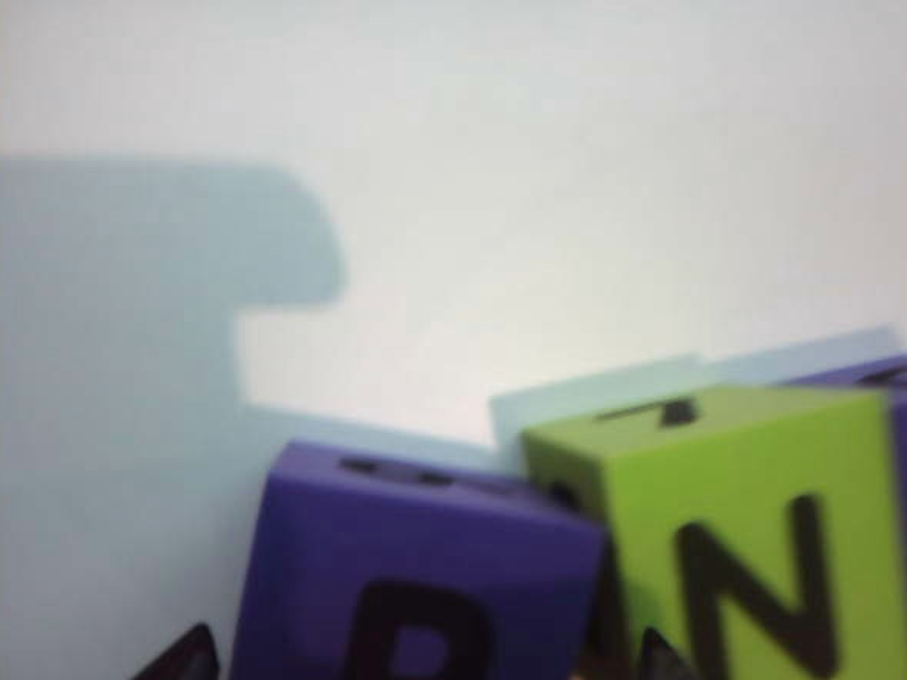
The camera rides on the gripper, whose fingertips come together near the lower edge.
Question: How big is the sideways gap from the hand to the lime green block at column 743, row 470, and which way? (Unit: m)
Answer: 0.048 m to the right or so.

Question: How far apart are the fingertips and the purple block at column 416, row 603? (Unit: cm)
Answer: The gap is 0.7 cm.

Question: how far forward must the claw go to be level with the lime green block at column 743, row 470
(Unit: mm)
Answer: Around 23 mm to go.

